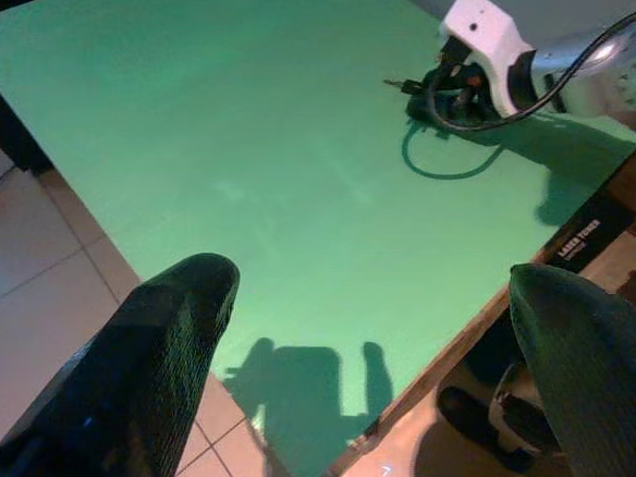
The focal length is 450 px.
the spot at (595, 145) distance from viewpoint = 42.3 cm
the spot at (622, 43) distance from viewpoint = 28.4 cm
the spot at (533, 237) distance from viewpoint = 37.0 cm
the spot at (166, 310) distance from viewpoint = 7.2 cm
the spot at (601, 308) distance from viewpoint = 7.2 cm
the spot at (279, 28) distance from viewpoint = 51.1 cm
